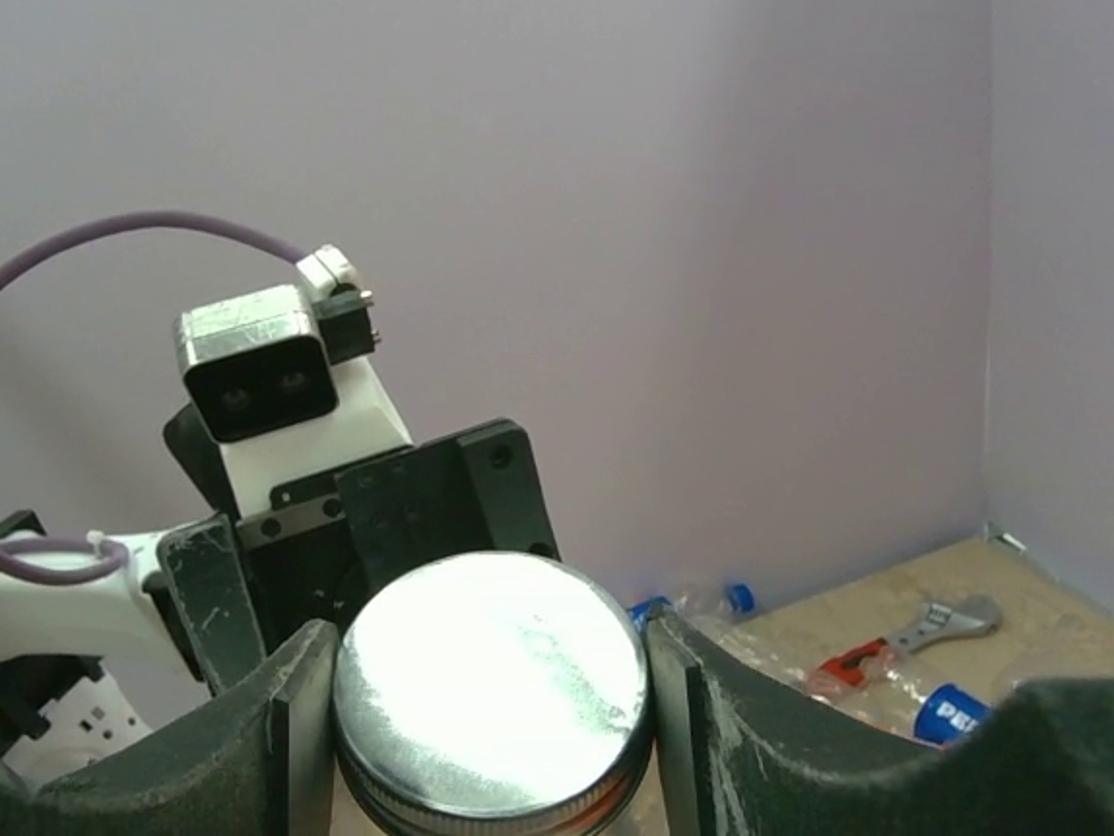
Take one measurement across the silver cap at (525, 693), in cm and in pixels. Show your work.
Actual span ≈ 4.7 cm
Edge pixels: (334, 693), (647, 693)
Span in the image = 647 - 334 = 313 px
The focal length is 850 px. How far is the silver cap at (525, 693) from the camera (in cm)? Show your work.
Distance from the camera = focal length · actual span / span in the image = 850 · 4.7 / 313 = 12.8 cm
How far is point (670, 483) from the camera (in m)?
0.905
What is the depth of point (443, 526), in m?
0.266
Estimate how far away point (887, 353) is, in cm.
89.2
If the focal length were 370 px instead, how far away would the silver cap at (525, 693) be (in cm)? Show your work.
Distance from the camera = focal length · actual span / span in the image = 370 · 4.7 / 313 = 5.6 cm
